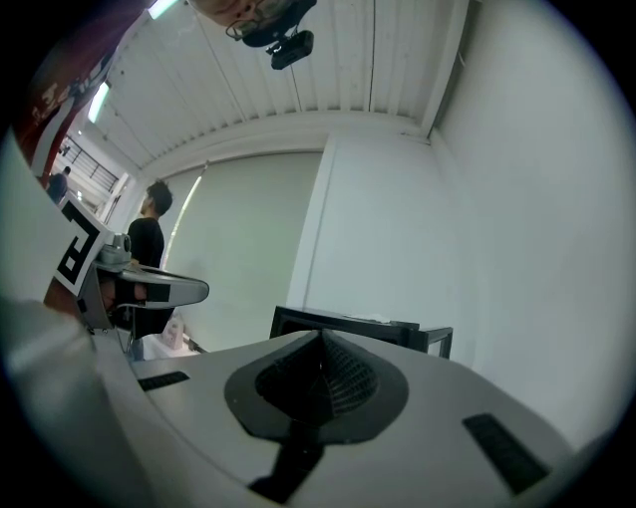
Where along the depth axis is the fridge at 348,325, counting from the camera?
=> 0.374 m.
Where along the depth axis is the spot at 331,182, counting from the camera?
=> 1.136 m.
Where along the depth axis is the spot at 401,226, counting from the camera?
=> 0.950 m.
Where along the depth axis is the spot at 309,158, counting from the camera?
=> 1.507 m.
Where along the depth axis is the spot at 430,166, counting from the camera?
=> 1.095 m.
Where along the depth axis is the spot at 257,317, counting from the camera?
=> 1.051 m.
